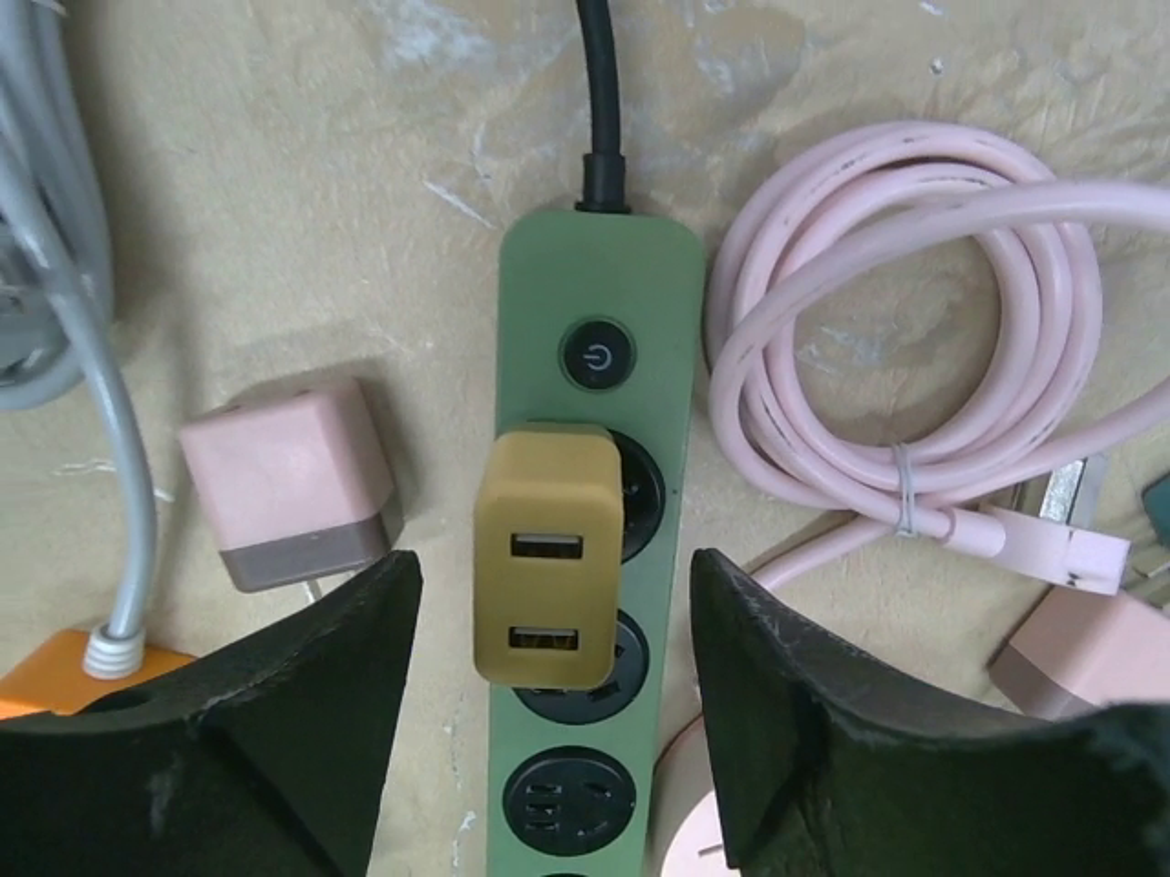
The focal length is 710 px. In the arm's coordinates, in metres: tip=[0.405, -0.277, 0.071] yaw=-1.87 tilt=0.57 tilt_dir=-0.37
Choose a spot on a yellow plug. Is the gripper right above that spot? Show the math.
Yellow plug: at (551, 492)
Spot straight below the gripper: (554, 564)
Gap right in the picture ≈ -0.001 m
Gap up in the picture ≈ 0.023 m
Picture right, in the arm's axes = (cos(yaw), sin(yaw)) = (cos(-1.87), sin(-1.87)) = (-0.295, -0.956)
Picture up, in the arm's axes = (-sin(yaw), cos(yaw)) = (0.956, -0.295)
Move = gap right * picture right + gap up * picture up = -0.001 * (-0.295, -0.956) + 0.023 * (0.956, -0.295) = (0.022, -0.006) m
New position = tip + move = (0.405, -0.277) + (0.022, -0.006) = (0.427, -0.283) m
Length of the move = sqrt(0.022^2 + (-0.006)^2) = 0.023 m
Lined up (within 0.02 m)? 0.023 >= 0.02, so no
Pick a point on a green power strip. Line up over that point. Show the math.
Green power strip: at (598, 291)
Spot straight below the gripper: (554, 564)
Gap right in the picture ≈ 0.009 m
Gap up in the picture ≈ 0.054 m
Picture right, in the arm's axes = (cos(yaw), sin(yaw)) = (cos(-1.87), sin(-1.87)) = (-0.295, -0.956)
Picture up, in the arm's axes = (-sin(yaw), cos(yaw)) = (0.956, -0.295)
Move = gap right * picture right + gap up * picture up = 0.009 * (-0.295, -0.956) + 0.054 * (0.956, -0.295) = (0.049, -0.025) m
New position = tip + move = (0.405, -0.277) + (0.049, -0.025) = (0.454, -0.302) m
Length of the move = sqrt(0.049^2 + (-0.025)^2) = 0.055 m
Already lined up (within 0.02 m)? 0.055 >= 0.02, so no
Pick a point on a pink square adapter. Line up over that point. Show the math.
Pink square adapter: at (289, 474)
Spot straight below the gripper: (554, 564)
Gap right in the picture ≈ -0.062 m
Gap up in the picture ≈ 0.011 m
Picture right, in the arm's axes = (cos(yaw), sin(yaw)) = (cos(-1.87), sin(-1.87)) = (-0.295, -0.956)
Picture up, in the arm's axes = (-sin(yaw), cos(yaw)) = (0.956, -0.295)
Move = gap right * picture right + gap up * picture up = -0.062 * (-0.295, -0.956) + 0.011 * (0.956, -0.295) = (0.029, 0.056) m
New position = tip + move = (0.405, -0.277) + (0.029, 0.056) = (0.434, -0.221) m
Length of the move = sqrt(0.029^2 + 0.056^2) = 0.063 m
Already lined up (within 0.02 m)? 0.063 >= 0.02, so no
